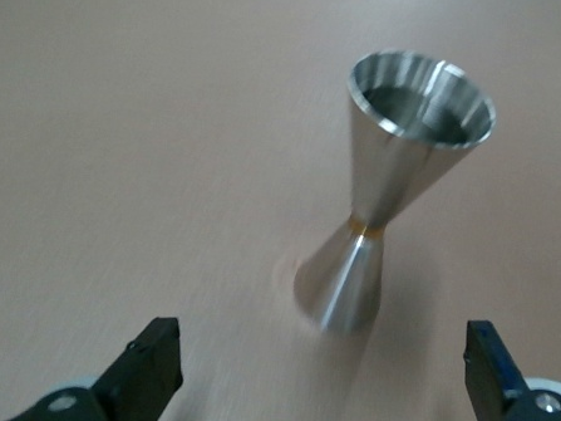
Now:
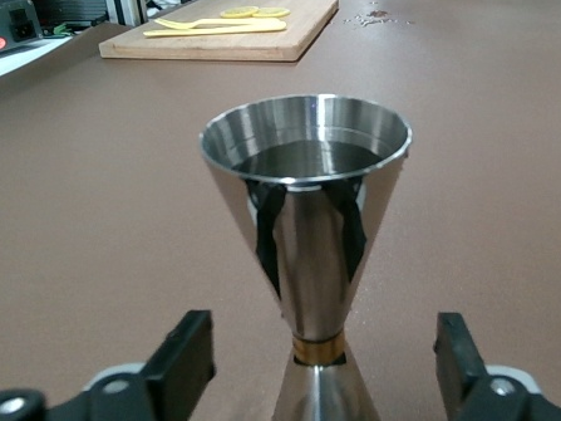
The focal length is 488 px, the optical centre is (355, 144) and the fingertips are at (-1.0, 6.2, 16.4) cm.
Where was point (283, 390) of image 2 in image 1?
[326, 245]
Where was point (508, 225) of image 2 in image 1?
[511, 169]
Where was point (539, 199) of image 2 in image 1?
[542, 155]
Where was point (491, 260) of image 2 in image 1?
[488, 192]
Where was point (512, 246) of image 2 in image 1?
[508, 187]
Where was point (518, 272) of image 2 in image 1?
[507, 210]
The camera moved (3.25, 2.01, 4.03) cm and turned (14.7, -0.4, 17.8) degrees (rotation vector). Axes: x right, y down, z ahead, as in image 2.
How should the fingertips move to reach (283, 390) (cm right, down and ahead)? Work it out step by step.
Match in image 1: (326, 245)
Lens distortion: small
Corrected for the turn = (326, 245) rotated by (-14.7, 0.4, -17.8) degrees = (383, 388)
Shift in x = 383 - 283 = 100 px
Pixels from centre = 383 - 355 = 28 px
Depth = (focal length · move right - pixels from centre · move ahead) / shift = (488 · 3.25 - 28 · 4.03) / 100 = (1586 - 112.84) / 100 = 1473.16 / 100 = 14.7 cm
Right of the camera = (x - centre x) · depth / focal length = (283 - 355) · 14.7 / 488 = -2.2 cm
Down from the camera = (y - centre y) · depth / focal length = (390 - 144) · 14.7 / 488 = 7.4 cm
From the fingertips = (right, down, depth) - fingertips = (-2.2, 7.4, 14.7) - (-1.0, 6.2, 16.4) = (-1.2, 1.2, -1.7) cm
Between the fingers? maybe
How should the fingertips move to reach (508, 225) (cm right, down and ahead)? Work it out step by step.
Match in image 1: (511, 169)
Lens distortion: small
Corrected for the turn = (511, 169) rotated by (-14.7, 0.4, -17.8) degrees = (540, 245)
Shift in x = 540 - 508 = 32 px
Pixels from centre = 540 - 355 = 185 px
Depth = (focal length · move right - pixels from centre · move ahead) / shift = (488 · 3.25 - 185 · 4.03) / 32 = (1586 - 745.55) / 32 = 840.45 / 32 = 26.3 cm
Right of the camera = (x - centre x) · depth / focal length = (508 - 355) · 26.3 / 488 = 8.2 cm
Down from the camera = (y - centre y) · depth / focal length = (225 - 144) · 26.3 / 488 = 4.4 cm
From the fingertips = (right, down, depth) - fingertips = (8.2, 4.4, 26.3) - (-1.0, 6.2, 16.4) = (9.2, -1.8, 9.9) cm
Between the fingers? no
